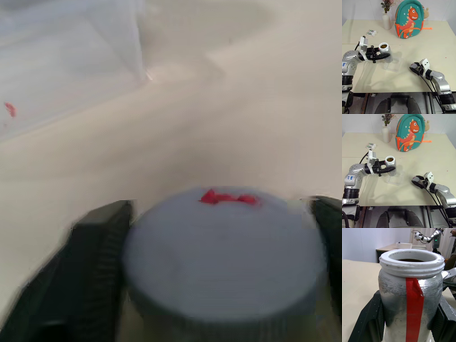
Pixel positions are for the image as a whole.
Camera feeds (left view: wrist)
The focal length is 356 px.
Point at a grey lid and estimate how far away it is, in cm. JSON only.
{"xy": [223, 258], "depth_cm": 7.9}
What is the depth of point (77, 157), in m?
0.139
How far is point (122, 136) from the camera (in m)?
0.145
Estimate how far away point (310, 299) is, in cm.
7.3
